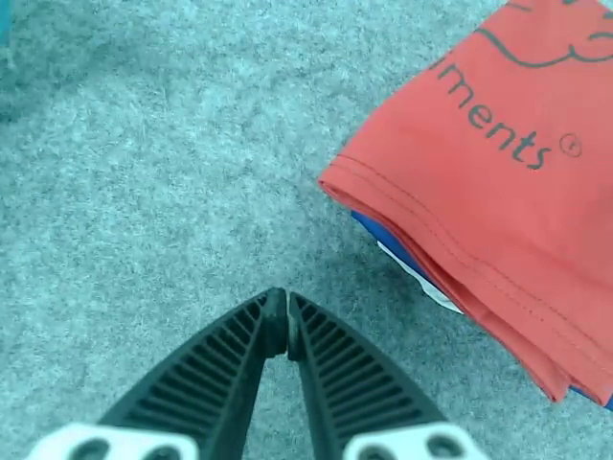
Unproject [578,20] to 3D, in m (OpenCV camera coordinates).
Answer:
(0.133, -0.106, 0.218)

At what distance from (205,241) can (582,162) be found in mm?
179

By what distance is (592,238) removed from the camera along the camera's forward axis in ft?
0.610

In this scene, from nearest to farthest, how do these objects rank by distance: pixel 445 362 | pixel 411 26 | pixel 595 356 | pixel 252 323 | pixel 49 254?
pixel 252 323, pixel 595 356, pixel 49 254, pixel 445 362, pixel 411 26

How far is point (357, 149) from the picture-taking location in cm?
19.7

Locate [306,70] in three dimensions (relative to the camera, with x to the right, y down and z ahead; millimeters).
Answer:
(-5, -90, 242)

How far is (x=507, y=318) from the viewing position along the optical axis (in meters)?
0.166

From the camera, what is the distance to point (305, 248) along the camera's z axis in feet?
0.697

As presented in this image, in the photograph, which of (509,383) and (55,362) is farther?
(509,383)

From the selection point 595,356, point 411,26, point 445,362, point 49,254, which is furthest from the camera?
point 411,26

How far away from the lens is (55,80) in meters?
0.210

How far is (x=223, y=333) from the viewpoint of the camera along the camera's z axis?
0.110 meters

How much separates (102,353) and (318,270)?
0.100 meters

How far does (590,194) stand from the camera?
195 millimetres

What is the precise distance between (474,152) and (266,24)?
0.137m

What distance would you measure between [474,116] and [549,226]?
6.3 cm

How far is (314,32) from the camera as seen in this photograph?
0.824 ft

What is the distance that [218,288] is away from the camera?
198mm

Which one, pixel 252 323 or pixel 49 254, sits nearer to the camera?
pixel 252 323

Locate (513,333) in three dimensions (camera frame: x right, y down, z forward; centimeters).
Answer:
(7.6, 3.9, 16.7)

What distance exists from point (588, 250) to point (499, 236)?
3.8cm

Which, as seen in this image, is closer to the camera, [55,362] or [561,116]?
[55,362]

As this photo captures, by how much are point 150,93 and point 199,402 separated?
0.178 metres
